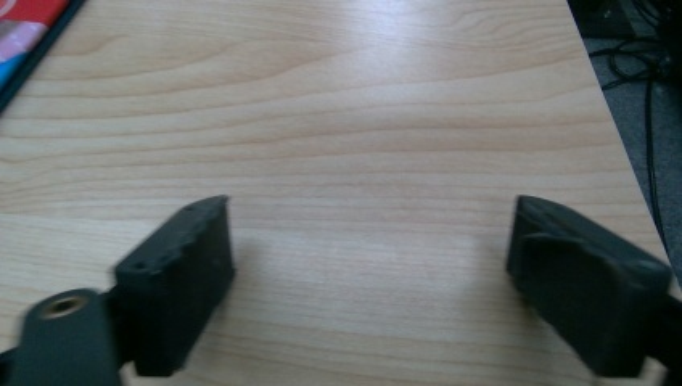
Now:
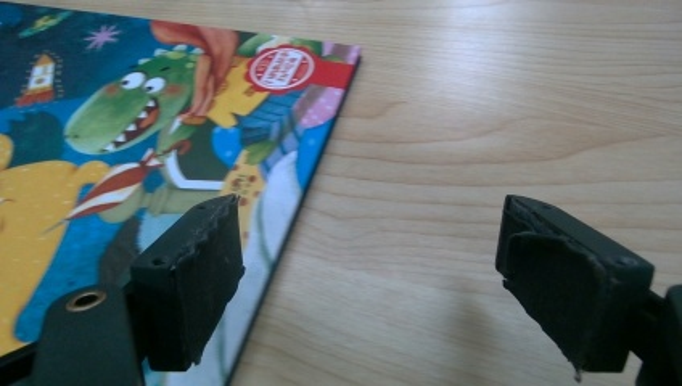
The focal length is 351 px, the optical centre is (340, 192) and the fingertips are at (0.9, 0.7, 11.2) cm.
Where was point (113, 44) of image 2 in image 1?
out of view
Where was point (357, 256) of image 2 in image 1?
[21, 199]
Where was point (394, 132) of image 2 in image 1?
[105, 67]
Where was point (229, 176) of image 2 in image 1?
out of view
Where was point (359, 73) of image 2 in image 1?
[84, 8]
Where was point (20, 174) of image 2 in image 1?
out of view
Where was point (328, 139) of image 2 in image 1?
[23, 79]
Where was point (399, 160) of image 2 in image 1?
[101, 94]
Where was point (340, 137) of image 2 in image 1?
[40, 77]
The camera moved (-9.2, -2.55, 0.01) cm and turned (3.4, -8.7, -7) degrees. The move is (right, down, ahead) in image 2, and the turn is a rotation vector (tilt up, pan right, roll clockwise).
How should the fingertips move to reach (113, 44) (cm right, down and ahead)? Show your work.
Same point in image 1: out of view, so can't triangulate
Depth by eye ≈ 19.7 cm
Right of the camera ≈ -12.9 cm
Down from the camera ≈ -8.4 cm
Offset = (right, down, depth) - fingertips = (-12.9, -8.4, 19.7) - (0.9, 0.7, 11.2) = (-13.8, -9.1, 8.5) cm
If I closed now, would that point be between the fingertips? no
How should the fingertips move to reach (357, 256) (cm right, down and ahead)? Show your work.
Same point in image 1: (21, 199)
Lens distortion: small
Without the rotation = (21, 199) rotated by (-3.4, 8.7, 7) degrees = (107, 186)
Disparity in x = 107 - 357 = -250 px
Pixels from centre = 107 - 340 = -233 px
Depth = (focal length × move right - pixels from centre × move ahead) / disparity = (351 × (-9.2) - (-233) × 0.01) / (-250) = (-3229.2 - (-2.33)) / (-250) = -3226.87 / (-250) = 12.9 cm
Right of the camera = (x - centre x) × depth / focal length = (357 - 340) × 12.9 / 351 = 0.6 cm
Down from the camera = (y - centre y) × depth / focal length = (256 - 192) × 12.9 / 351 = 2.4 cm
Offset = (right, down, depth) - fingertips = (0.6, 2.4, 12.9) - (0.9, 0.7, 11.2) = (-0.3, 1.7, 1.7) cm
If I closed now, would that point be between the fingertips? no
